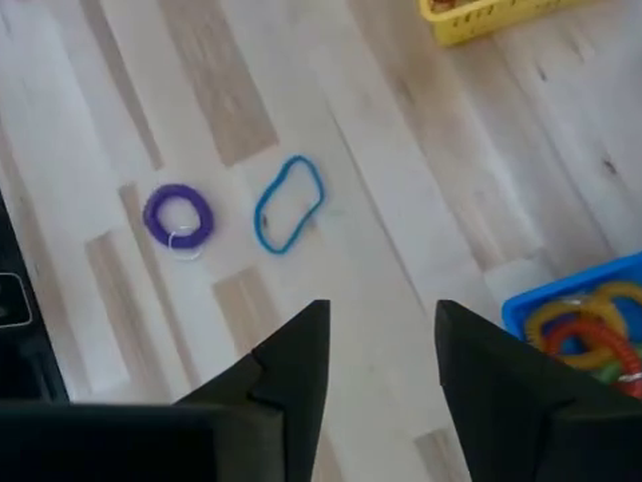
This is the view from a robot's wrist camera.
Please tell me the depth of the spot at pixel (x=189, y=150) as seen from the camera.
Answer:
Estimated at 337 millimetres.
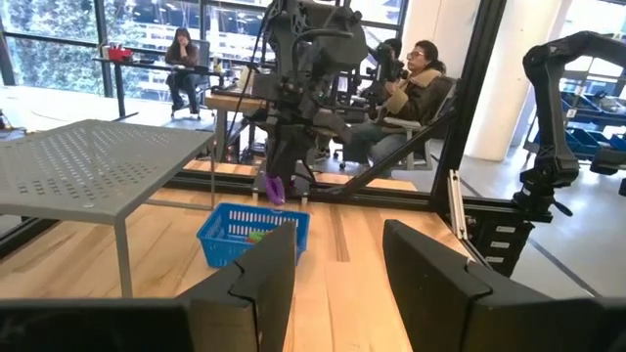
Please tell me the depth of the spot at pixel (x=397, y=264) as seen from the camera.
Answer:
Estimated at 92 millimetres.
